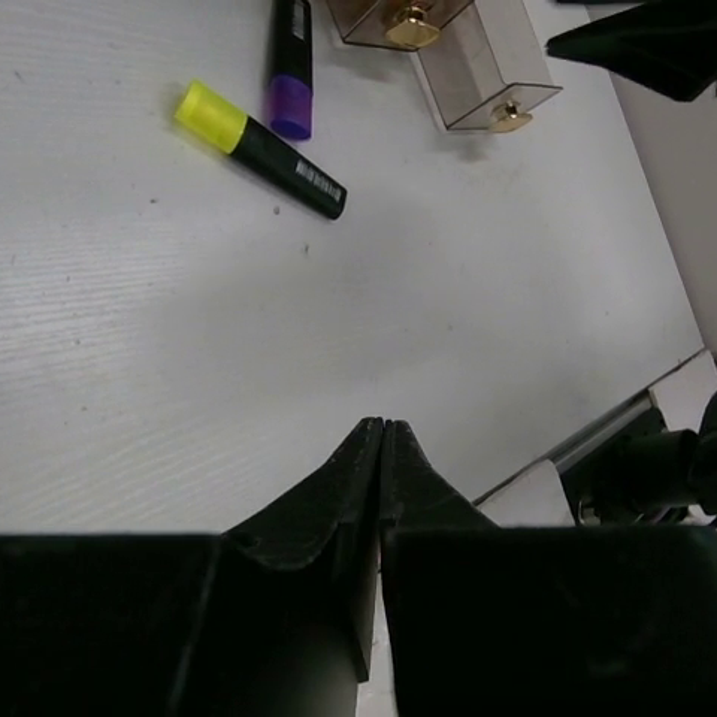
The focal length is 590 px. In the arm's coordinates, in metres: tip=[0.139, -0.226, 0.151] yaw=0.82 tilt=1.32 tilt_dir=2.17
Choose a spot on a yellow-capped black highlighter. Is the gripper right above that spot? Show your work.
Yellow-capped black highlighter: pixel (205, 112)
Going straight down, the gripper lands at: (168, 492)
Error right in the picture ~ -0.014 m (measured parallel to the ground, though from here the point appears right of the landing spot)
Error up in the picture ~ 0.188 m
Picture right, in the arm's axes = (cos(yaw), sin(yaw)) = (cos(0.82), sin(0.82)) = (0.682, 0.731)
Picture up, in the arm's axes = (-sin(yaw), cos(yaw)) = (-0.731, 0.682)
Move = error right * picture right + error up * picture up = -0.014 * (0.682, 0.731) + 0.188 * (-0.731, 0.682) = (-0.147, 0.118) m
New position = tip + move = (0.139, -0.226) + (-0.147, 0.118) = (-0.008, -0.108) m
Distance to move = sqrt((-0.147)**2 + 0.118**2) = 0.189 m
Lined up (within 0.02 m)? 0.189 >= 0.02, so no
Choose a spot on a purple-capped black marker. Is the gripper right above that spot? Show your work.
Purple-capped black marker: pixel (290, 67)
Going straight down, the gripper lands at: (168, 492)
Error right in the picture ~ 0.031 m
Error up in the picture ~ 0.249 m
Picture right, in the arm's axes = (cos(yaw), sin(yaw)) = (cos(0.82), sin(0.82)) = (0.682, 0.731)
Picture up, in the arm's axes = (-sin(yaw), cos(yaw)) = (-0.731, 0.682)
Move = error right * picture right + error up * picture up = 0.031 * (0.682, 0.731) + 0.249 * (-0.731, 0.682) = (-0.161, 0.192) m
New position = tip + move = (0.139, -0.226) + (-0.161, 0.192) = (-0.022, -0.034) m
Distance to move = sqrt((-0.161)**2 + 0.192**2) = 0.251 m
Lined up (within 0.02 m)? 0.251 >= 0.02, so no
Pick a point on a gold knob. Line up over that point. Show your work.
Gold knob: pixel (510, 118)
Going straight down, the gripper lands at: (168, 492)
Error right in the picture ~ 0.206 m
Error up in the picture ~ 0.297 m
Picture right, in the arm's axes = (cos(yaw), sin(yaw)) = (cos(0.82), sin(0.82)) = (0.682, 0.731)
Picture up, in the arm's axes = (-sin(yaw), cos(yaw)) = (-0.731, 0.682)
Move = error right * picture right + error up * picture up = 0.206 * (0.682, 0.731) + 0.297 * (-0.731, 0.682) = (-0.077, 0.353) m
New position = tip + move = (0.139, -0.226) + (-0.077, 0.353) = (0.062, 0.127) m
Distance to move = sqrt((-0.077)**2 + 0.353**2) = 0.361 m
Lined up already (within 0.02 m)? 0.361 >= 0.02, so no
